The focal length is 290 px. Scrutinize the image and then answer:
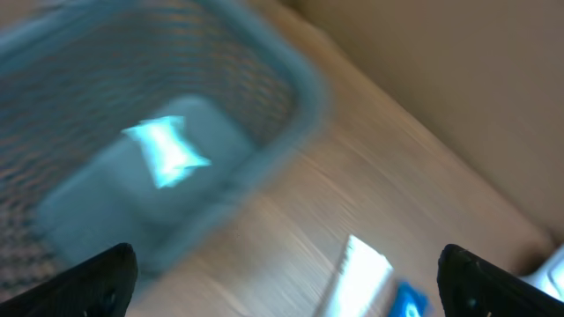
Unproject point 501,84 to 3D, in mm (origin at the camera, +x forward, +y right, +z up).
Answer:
(496, 383, 131)

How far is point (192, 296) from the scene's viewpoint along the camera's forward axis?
0.478 m

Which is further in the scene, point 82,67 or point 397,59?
point 397,59

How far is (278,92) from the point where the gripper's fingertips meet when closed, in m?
0.294

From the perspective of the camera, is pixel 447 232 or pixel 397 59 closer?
pixel 447 232

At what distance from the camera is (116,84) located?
17.33 inches

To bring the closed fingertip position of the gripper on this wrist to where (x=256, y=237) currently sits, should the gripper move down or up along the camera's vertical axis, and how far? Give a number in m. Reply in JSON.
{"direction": "down", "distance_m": 0.109}

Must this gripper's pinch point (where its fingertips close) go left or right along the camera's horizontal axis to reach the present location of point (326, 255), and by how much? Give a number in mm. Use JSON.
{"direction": "right", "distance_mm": 81}

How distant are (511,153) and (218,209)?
0.591m

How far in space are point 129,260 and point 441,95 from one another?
25.74 inches

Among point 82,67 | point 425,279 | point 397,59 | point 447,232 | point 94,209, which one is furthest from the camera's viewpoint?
point 397,59

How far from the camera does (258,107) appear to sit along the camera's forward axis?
1.413 ft

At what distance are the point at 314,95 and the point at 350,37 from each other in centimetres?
44.6

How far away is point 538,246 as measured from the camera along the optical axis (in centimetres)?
59.5

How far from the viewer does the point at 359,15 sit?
621 millimetres

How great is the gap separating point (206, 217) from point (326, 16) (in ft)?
1.977

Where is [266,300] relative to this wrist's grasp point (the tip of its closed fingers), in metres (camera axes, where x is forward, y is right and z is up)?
(0.396, -0.028, -0.209)

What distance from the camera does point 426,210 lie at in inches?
23.18

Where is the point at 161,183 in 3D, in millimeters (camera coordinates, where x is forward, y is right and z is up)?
(506, -215, -42)

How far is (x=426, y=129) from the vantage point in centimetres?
65.7

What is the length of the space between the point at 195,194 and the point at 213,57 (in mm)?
234

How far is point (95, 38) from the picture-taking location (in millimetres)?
364

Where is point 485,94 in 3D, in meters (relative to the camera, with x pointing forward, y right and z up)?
(0.529, 0.377, 0.122)

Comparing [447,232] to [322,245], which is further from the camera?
[447,232]

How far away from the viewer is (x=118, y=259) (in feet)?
0.280

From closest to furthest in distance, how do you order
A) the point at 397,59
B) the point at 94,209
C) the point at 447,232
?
the point at 94,209 → the point at 447,232 → the point at 397,59
